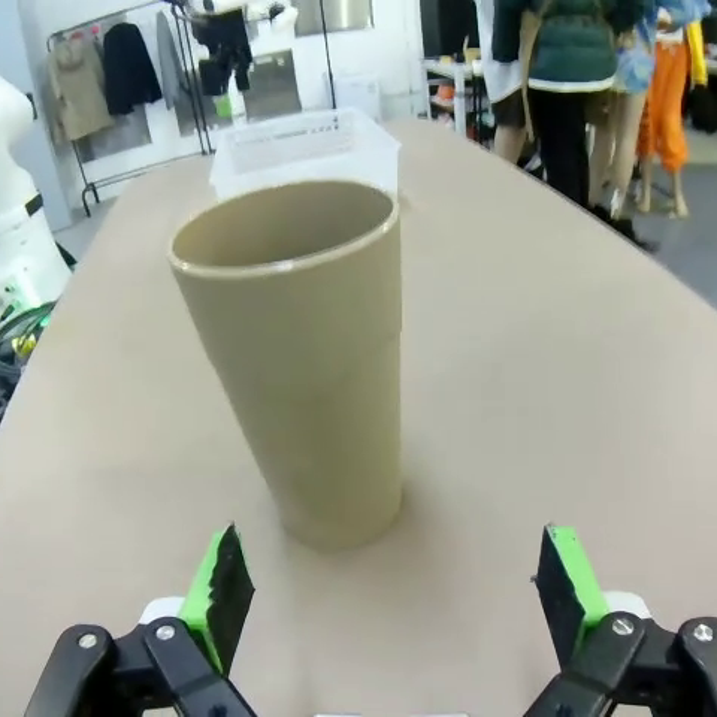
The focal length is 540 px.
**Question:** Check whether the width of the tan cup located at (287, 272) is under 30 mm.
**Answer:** No

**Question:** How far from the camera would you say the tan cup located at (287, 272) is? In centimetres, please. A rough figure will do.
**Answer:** 16 cm

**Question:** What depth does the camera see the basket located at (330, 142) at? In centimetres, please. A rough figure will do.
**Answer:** 75 cm

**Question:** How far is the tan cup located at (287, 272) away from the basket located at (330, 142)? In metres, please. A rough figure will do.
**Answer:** 0.67 m

